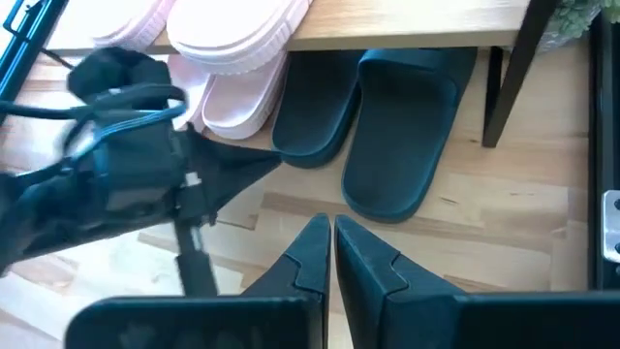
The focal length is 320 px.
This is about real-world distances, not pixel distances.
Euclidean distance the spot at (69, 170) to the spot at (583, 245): 14 inches
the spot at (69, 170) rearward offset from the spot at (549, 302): 6 inches
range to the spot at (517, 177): 10 inches
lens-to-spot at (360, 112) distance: 12 inches
